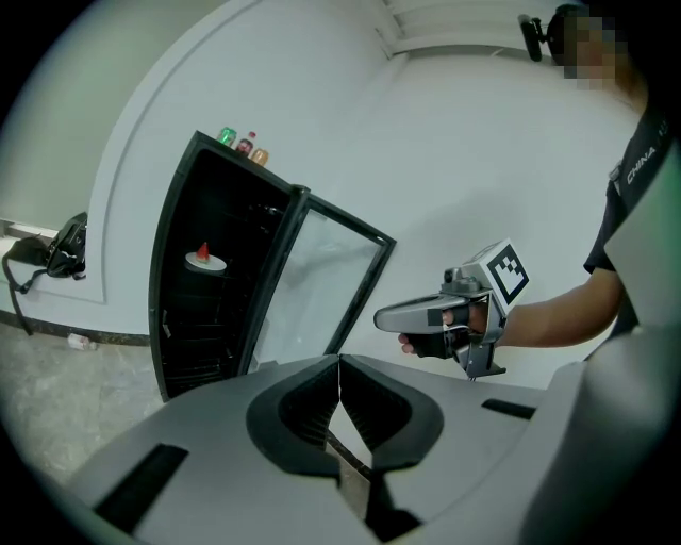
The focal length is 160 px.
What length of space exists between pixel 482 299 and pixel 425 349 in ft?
0.31

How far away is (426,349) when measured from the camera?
186mm

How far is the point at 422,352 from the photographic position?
189mm

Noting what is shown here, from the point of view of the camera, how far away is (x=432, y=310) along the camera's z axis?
0.517 ft

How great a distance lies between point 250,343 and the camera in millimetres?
591

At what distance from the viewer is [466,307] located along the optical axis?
0.15 metres

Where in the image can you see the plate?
[205,260]

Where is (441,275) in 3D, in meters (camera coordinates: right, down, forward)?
(0.356, 0.009, 0.518)

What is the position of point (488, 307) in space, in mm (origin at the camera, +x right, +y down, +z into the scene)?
(164, 38, 139)

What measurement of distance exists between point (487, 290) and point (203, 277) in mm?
953

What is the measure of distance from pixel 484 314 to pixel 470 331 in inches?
1.05

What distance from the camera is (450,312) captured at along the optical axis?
0.16 meters

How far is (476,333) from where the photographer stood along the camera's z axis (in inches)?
5.96

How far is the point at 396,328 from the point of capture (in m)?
0.18
